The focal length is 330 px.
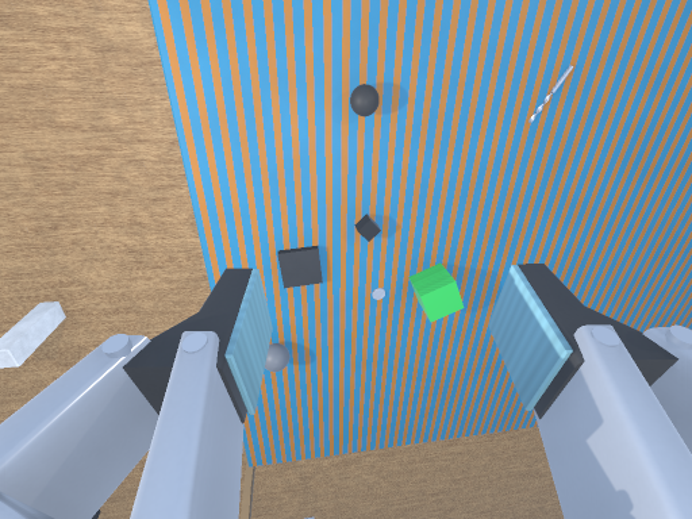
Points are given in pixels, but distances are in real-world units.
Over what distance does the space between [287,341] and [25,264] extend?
140.2cm

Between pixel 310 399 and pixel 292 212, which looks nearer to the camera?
pixel 292 212

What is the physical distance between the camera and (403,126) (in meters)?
0.37

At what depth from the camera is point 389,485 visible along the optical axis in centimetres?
245.3

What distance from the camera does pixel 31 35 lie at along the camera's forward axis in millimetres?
964

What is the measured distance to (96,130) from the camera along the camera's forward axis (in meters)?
1.10

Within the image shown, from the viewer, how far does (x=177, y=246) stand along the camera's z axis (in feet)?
4.37

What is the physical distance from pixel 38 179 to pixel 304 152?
4.247 ft

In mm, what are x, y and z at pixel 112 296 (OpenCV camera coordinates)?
(-987, 157, 1395)

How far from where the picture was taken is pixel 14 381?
1.52 metres

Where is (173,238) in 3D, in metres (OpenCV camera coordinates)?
(-0.688, -0.084, 1.315)

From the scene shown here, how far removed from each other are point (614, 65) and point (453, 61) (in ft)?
0.63

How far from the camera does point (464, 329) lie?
0.53 metres

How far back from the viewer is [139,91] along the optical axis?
1067 mm

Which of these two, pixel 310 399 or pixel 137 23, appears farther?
pixel 137 23

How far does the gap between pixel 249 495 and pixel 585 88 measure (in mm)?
1583

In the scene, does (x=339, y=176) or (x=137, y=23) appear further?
(x=137, y=23)
